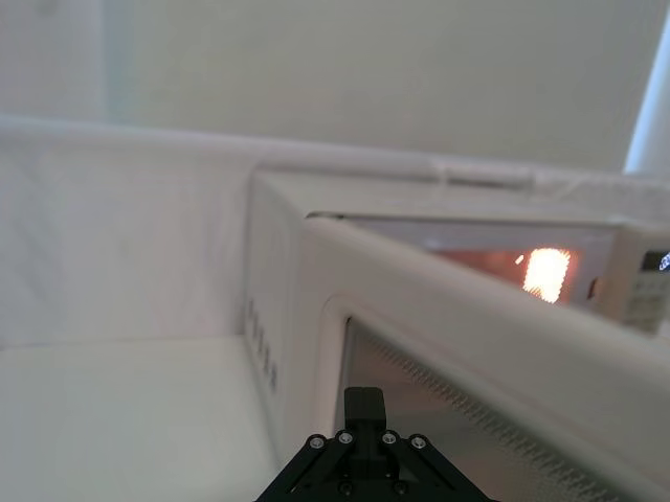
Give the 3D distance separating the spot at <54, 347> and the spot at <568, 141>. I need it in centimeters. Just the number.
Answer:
100.9
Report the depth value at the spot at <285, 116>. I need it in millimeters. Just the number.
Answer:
661
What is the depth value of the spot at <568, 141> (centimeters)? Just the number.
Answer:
89.1
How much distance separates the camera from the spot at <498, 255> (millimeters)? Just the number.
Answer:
366
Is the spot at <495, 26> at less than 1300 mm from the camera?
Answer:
yes
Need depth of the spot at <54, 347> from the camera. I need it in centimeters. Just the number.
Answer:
54.8
